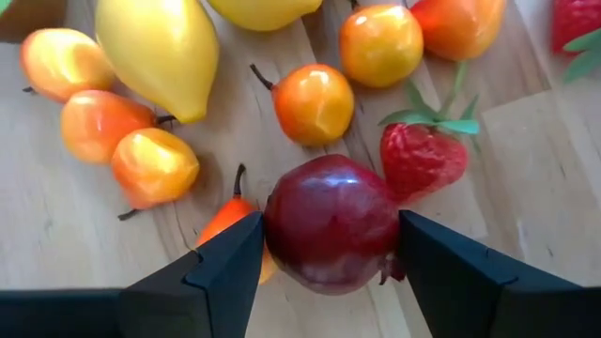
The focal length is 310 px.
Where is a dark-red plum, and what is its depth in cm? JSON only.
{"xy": [331, 238], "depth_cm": 8.9}
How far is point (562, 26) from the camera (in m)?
0.113
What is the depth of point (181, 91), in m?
0.117
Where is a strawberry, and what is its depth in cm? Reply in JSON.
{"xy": [420, 157], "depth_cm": 10.2}
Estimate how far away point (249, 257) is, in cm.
8.5
